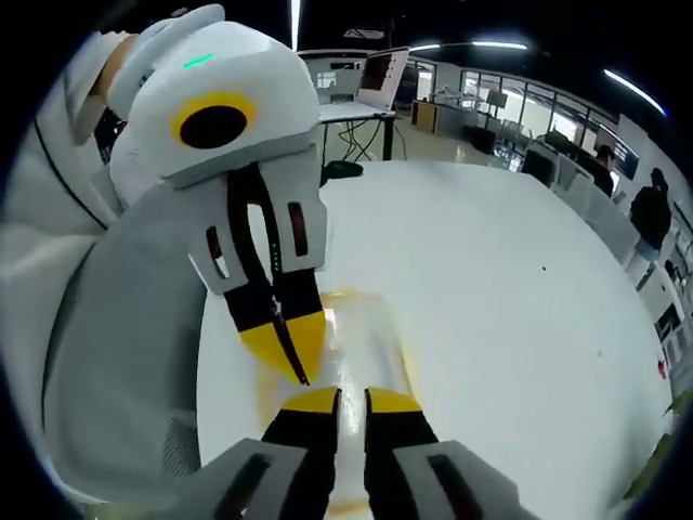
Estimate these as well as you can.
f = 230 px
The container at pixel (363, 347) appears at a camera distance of 245 millimetres.
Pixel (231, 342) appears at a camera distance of 245 millimetres.
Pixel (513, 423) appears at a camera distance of 167 millimetres.
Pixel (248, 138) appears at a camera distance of 71 millimetres.
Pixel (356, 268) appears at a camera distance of 324 millimetres.
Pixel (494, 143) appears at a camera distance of 3461 millimetres.
